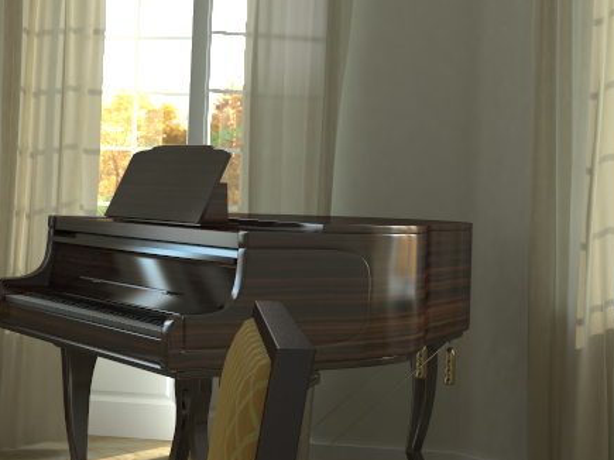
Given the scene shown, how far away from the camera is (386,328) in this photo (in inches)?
162

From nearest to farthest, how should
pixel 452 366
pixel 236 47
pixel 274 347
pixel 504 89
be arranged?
pixel 274 347 → pixel 452 366 → pixel 504 89 → pixel 236 47

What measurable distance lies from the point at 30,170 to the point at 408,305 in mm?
2545

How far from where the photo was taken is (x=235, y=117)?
6195mm

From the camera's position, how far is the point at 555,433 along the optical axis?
5222 mm

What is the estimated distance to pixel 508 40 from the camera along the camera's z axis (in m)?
5.65

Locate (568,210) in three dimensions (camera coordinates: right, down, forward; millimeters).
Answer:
(1082, -79, 5172)

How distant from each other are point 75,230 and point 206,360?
1301 millimetres

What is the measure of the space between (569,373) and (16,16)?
125 inches

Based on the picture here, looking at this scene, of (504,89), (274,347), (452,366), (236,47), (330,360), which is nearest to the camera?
(274,347)

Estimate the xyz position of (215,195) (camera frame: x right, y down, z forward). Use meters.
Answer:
(-0.31, -0.12, 4.19)

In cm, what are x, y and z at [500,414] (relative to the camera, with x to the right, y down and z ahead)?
(87, 82, 569)

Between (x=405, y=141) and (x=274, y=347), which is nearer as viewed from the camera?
(x=274, y=347)

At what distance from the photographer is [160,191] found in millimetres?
4464

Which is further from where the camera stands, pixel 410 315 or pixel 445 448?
pixel 445 448

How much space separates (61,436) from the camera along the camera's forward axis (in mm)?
6204

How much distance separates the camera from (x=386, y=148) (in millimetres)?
5952

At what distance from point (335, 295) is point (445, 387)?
2.10 m

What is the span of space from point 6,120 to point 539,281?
2706 mm

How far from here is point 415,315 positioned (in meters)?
4.26

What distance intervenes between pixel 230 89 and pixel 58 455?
193 cm

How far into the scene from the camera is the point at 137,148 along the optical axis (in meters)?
6.51
